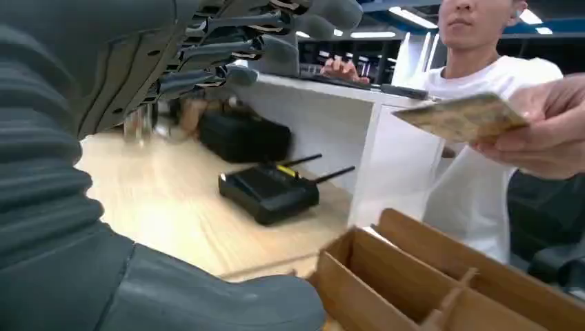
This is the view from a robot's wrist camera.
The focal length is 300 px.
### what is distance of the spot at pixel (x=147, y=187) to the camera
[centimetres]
48.7 cm

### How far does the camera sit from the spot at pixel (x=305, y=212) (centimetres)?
58.3 cm

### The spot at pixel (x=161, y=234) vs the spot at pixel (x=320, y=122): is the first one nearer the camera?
yes

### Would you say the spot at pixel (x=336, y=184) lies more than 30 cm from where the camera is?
yes

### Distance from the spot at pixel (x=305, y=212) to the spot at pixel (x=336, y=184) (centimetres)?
18.4 cm

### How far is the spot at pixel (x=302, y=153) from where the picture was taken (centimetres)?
82.6 cm

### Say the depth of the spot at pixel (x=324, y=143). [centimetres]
77.1 cm

